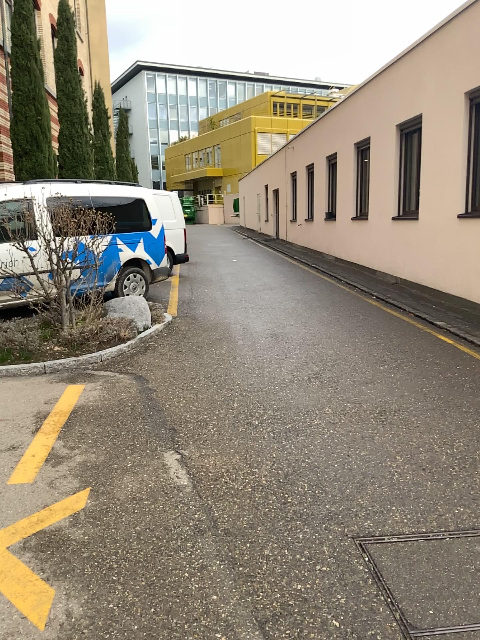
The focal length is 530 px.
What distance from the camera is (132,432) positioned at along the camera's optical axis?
364cm

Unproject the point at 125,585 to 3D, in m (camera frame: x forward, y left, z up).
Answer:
(2.20, 0.47, -1.13)

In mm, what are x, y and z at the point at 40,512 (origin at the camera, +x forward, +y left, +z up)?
(2164, 810, -812)

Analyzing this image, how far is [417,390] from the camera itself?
451 centimetres

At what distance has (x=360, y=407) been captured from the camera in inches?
162

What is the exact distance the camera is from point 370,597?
2.15 m

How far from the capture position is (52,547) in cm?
242

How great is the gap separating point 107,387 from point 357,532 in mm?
2619

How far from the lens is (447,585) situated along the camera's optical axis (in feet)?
7.32

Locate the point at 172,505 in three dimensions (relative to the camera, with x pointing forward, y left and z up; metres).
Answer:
(2.77, 0.35, -1.00)

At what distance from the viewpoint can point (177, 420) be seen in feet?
12.6

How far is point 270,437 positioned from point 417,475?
0.97m

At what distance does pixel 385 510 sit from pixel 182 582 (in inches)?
44.8

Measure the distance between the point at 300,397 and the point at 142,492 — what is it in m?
1.77

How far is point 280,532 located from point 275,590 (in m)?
0.39

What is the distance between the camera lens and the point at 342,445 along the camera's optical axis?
3482 millimetres

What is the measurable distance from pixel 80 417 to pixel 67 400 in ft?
1.27

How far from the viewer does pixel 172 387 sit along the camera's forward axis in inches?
177
